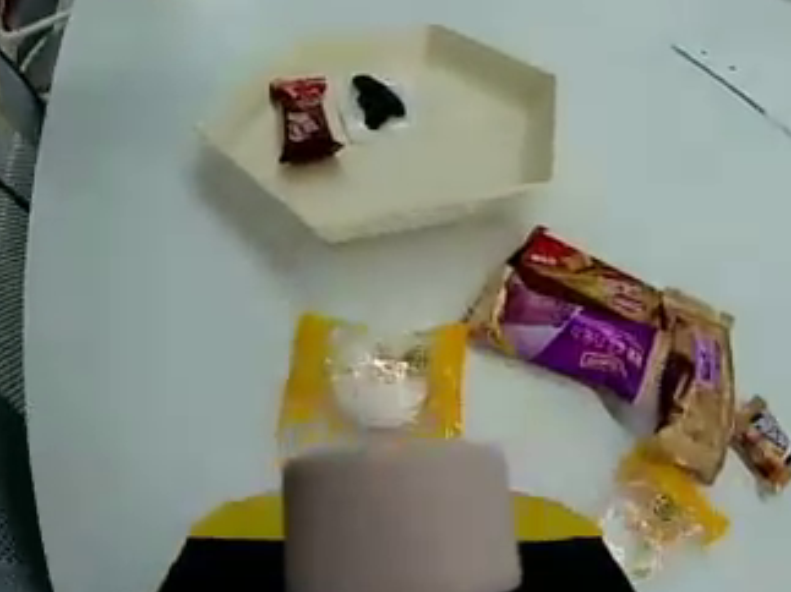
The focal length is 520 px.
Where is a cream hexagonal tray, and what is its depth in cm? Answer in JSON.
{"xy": [468, 150], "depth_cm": 29.7}
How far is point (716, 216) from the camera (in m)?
0.277
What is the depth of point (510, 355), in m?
0.213
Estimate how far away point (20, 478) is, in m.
0.172
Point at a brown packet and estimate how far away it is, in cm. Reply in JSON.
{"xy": [691, 434], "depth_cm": 17.4}
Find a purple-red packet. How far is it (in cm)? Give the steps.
Position in the image: (588, 346)
Edges: (554, 370), (580, 306)
Apparent size = √((580 − 554)² + (370 − 306)²) = 69 px
Actual size ≈ 2.9 cm
Distance from the camera = focal length × actual size / apparent size = 520 × 2.9 / 69 = 21.9 cm
